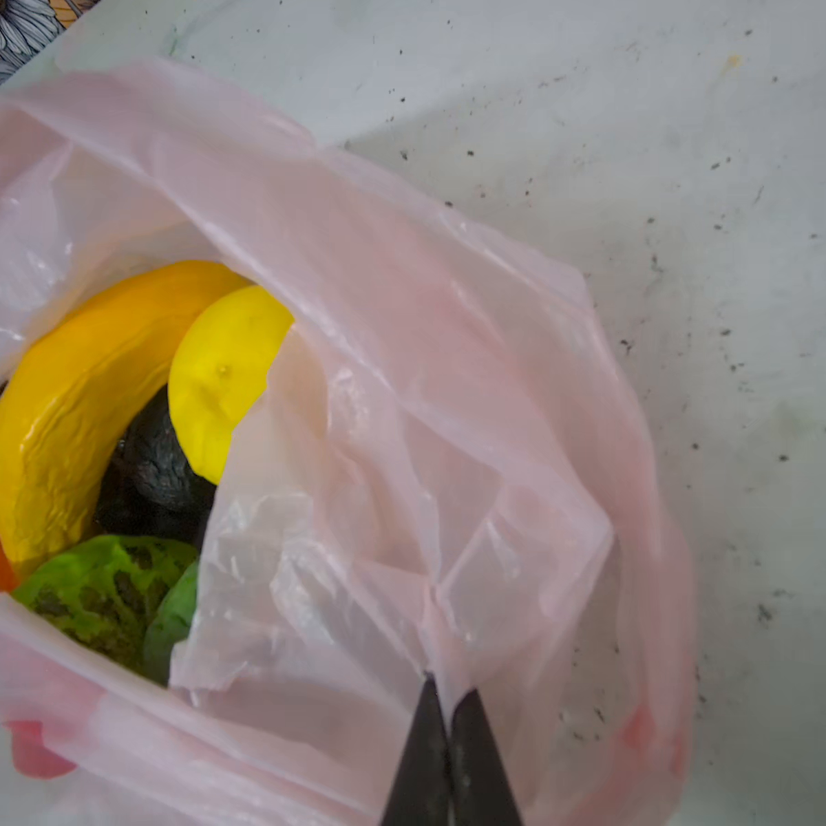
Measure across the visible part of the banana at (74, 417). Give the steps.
Real size ≈ 10.3 cm
Edges: (0, 538), (169, 265)
Size in pixels = √((169 - 0)² + (538 - 265)²) = 321 px
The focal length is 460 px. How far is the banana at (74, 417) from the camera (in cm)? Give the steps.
Depth = focal length · real size / size in pixels = 460 · 10.3 / 321 = 14.8 cm
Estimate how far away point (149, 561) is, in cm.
16.1
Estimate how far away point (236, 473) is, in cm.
11.7
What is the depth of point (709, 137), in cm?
14.7
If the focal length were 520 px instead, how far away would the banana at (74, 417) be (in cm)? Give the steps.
Depth = focal length · real size / size in pixels = 520 · 10.3 / 321 = 16.7 cm
